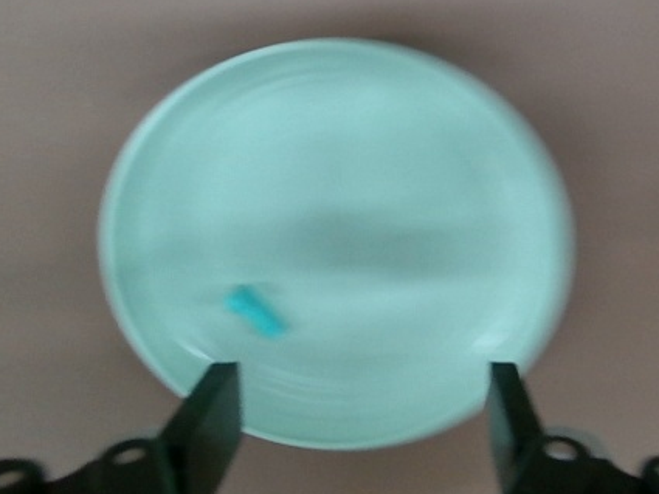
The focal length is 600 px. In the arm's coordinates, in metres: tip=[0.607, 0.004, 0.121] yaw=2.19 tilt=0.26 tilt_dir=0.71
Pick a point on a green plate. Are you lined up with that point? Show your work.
Green plate: pixel (332, 216)
Spot straight below the gripper: (371, 208)
Offset right in the image ≈ -0.018 m
Offset up in the image ≈ -0.003 m
Image right, in the arm's axes = (cos(yaw), sin(yaw)) = (cos(2.19), sin(2.19)) = (-0.580, 0.814)
Image up, in the arm's axes = (-sin(yaw), cos(yaw)) = (-0.814, -0.580)
Move = offset right × image right + offset up × image up = -0.018 × (-0.580, 0.814) + (-0.003) × (-0.814, -0.580) = (0.013, -0.013) m
New position = tip + move = (0.607, 0.004) + (0.013, -0.013) = (0.620, -0.009) m
Length of the move = √(0.013² + (-0.013)²) = 0.018 m
Lined up (within 0.02 m)? 0.018 < 0.02, so yes
